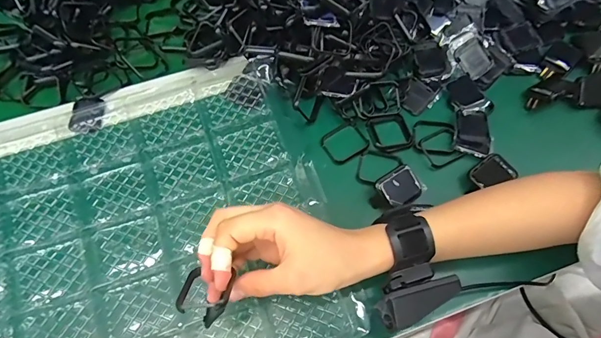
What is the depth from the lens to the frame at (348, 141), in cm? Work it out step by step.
Edges: (327, 155), (362, 133)
True size across the view: about 4.3 cm
Size in the image = sqrt((362 - 327)^2 + (155 - 133)^2) = 41 px
Focal length: about 380 px
Distance = focal length * true size / size in the image = 380 * 4.3 / 41 = 39.9 cm
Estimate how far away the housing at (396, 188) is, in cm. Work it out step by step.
Edges: (383, 198), (416, 177)
True size across the view: about 3.9 cm
Size in the image = sqrt((416 - 383)^2 + (198 - 177)^2) = 39 px
Distance = focal length * true size / size in the image = 380 * 3.9 / 39 = 38.0 cm
